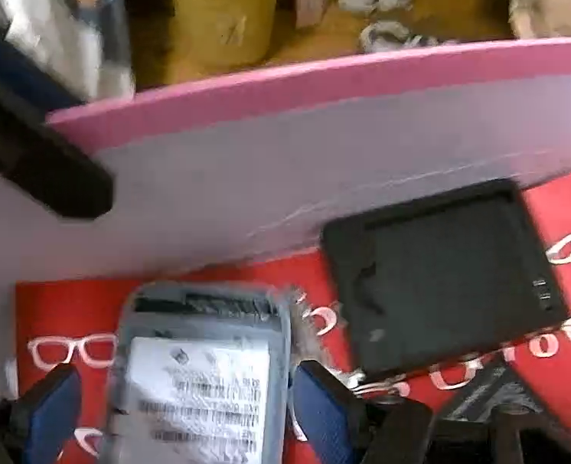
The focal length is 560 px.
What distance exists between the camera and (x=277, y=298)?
202mm

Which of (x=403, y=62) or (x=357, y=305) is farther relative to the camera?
(x=357, y=305)

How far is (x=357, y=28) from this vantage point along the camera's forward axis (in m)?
1.206

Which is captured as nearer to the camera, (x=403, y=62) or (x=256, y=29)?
(x=403, y=62)

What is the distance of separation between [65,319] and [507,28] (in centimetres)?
134.2

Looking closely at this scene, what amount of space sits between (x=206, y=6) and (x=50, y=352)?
0.880m

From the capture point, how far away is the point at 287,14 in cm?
118.2

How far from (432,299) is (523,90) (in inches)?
3.18

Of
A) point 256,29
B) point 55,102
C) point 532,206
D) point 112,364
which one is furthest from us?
point 256,29

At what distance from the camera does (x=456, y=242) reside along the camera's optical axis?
215mm

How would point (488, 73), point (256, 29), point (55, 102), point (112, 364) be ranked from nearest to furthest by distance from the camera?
point (55, 102)
point (488, 73)
point (112, 364)
point (256, 29)

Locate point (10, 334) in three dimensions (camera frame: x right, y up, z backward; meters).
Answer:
(-0.100, -0.038, -0.190)

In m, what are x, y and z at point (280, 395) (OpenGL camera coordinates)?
(-0.001, -0.054, -0.184)

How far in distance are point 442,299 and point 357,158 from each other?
0.062m

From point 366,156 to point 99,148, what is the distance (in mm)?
87

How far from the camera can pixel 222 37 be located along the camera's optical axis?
3.356ft

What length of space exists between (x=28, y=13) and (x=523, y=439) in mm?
725

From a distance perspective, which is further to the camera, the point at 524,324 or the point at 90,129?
the point at 524,324

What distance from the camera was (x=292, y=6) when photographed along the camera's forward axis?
1173 millimetres

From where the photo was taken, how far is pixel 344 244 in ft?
0.694

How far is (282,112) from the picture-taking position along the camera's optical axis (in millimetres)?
157

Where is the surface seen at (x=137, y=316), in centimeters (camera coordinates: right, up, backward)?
(-5.2, -3.0, -19.7)

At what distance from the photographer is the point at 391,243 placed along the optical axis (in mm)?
213
